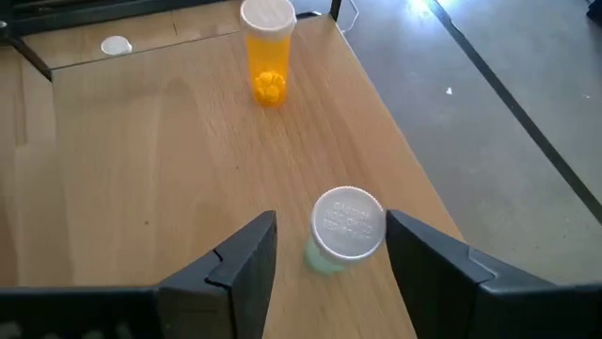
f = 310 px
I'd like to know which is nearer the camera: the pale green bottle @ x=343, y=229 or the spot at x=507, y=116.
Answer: The pale green bottle @ x=343, y=229 sits closer.
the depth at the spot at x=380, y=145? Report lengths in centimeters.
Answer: Close to 19.2 centimeters.
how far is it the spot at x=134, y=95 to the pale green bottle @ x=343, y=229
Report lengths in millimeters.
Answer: Around 163 millimeters, point to point.
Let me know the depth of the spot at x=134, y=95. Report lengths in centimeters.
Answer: Roughly 18.9 centimeters.
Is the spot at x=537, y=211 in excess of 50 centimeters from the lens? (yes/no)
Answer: yes
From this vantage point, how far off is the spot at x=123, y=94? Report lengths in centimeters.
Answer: Close to 18.9 centimeters.
